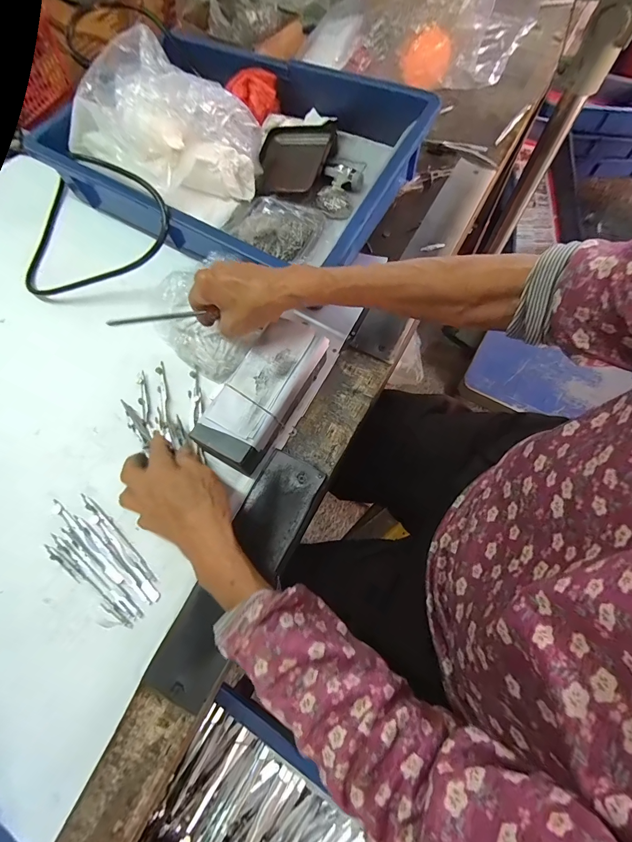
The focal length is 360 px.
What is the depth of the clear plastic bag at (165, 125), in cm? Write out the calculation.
Edges: (75, 94), (255, 190)
Real size ≈ 23.9 cm
Size in pixels = √((255 − 75)² + (190 − 94)²) = 204 px
Distance from the camera = focal length × real size / size in pixels = 360 × 23.9 / 204 = 42.2 cm
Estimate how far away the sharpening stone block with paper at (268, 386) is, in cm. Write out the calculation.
Edges: (308, 324), (218, 459)
Real size ≈ 16.3 cm
Size in pixels = √((308 − 218)² + (459 − 324)²) = 162 px
Distance from the camera = focal length × real size / size in pixels = 360 × 16.3 / 162 = 36.2 cm
